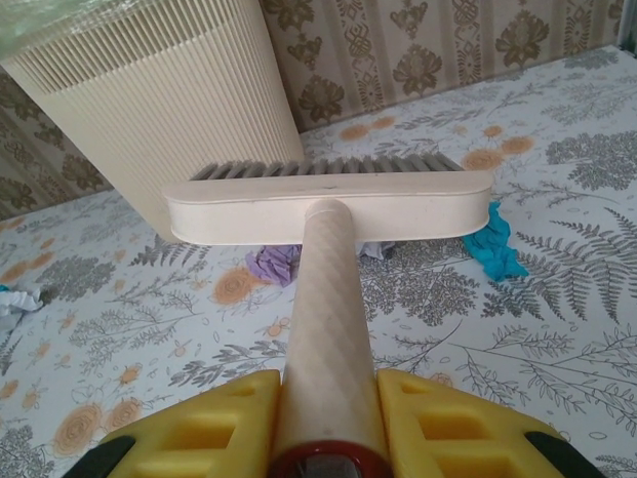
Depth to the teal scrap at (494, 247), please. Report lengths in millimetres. Approx. 308 mm.
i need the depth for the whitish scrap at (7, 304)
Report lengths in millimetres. Approx. 445 mm.
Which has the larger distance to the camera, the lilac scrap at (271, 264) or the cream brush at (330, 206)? The lilac scrap.
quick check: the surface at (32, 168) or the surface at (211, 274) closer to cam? The surface at (211, 274).
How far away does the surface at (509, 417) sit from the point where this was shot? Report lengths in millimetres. Approx. 70 mm.
